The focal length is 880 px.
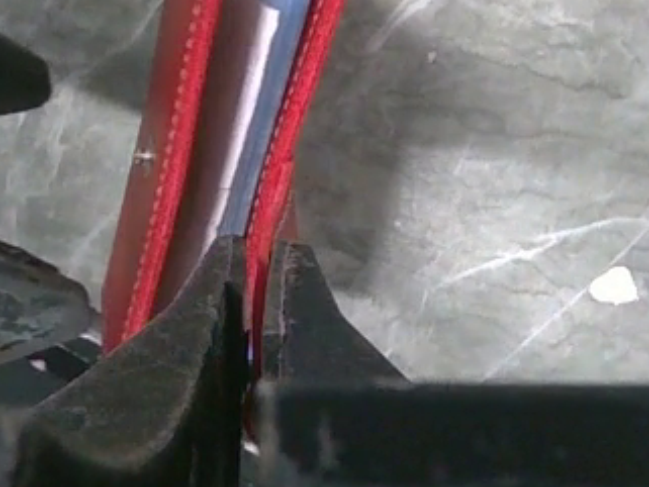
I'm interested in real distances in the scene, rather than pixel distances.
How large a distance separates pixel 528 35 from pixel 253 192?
0.256 feet

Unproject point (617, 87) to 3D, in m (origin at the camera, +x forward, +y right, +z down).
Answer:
(0.196, 0.066, -0.035)

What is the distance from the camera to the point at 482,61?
0.672 feet

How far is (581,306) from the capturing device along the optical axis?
0.701ft

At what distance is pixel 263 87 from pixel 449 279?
0.283 ft

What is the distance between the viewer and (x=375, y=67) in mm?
214

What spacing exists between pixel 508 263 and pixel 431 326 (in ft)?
0.09

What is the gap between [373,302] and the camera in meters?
0.23

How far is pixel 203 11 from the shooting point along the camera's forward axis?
6.14 inches

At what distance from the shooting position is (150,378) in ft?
0.29

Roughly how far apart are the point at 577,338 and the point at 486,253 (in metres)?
0.03

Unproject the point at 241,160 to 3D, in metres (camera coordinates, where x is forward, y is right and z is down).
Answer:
(0.164, -0.016, -0.016)

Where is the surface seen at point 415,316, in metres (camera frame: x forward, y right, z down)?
(0.230, 0.023, 0.018)

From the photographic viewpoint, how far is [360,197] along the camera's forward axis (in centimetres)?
22.5

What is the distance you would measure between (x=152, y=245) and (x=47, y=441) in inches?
5.32

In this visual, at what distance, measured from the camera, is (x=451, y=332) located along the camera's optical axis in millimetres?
227

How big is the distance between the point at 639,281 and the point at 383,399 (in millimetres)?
186

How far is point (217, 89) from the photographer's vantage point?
161 mm
